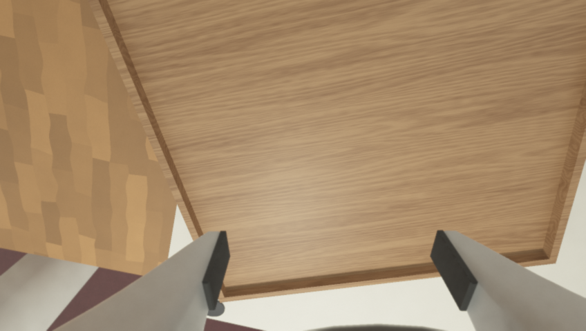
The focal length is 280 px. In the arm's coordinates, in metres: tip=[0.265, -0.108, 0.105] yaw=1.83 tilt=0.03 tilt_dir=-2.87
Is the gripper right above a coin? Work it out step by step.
Coin: pixel (218, 311)
Where the gripper would land: (315, 144)
Gap right in the picture: about -0.095 m
Gap up in the picture: about -0.180 m
Picture right, in the arm's axes = (cos(yaw), sin(yaw)) = (cos(1.83), sin(1.83)) = (-0.256, 0.967)
Picture up, in the arm's axes = (-sin(yaw), cos(yaw)) = (-0.967, -0.256)
Move = gap right * picture right + gap up * picture up = -0.095 * (-0.256, 0.967) + (-0.180) * (-0.967, -0.256) = (0.198, -0.046) m
Target = tip + move = (0.265, -0.108) + (0.198, -0.046) = (0.463, -0.154) m
Distance to move = sqrt(0.198^2 + (-0.046)^2) = 0.203 m
Lined up (within 0.02 m)? 0.203 >= 0.02, so no
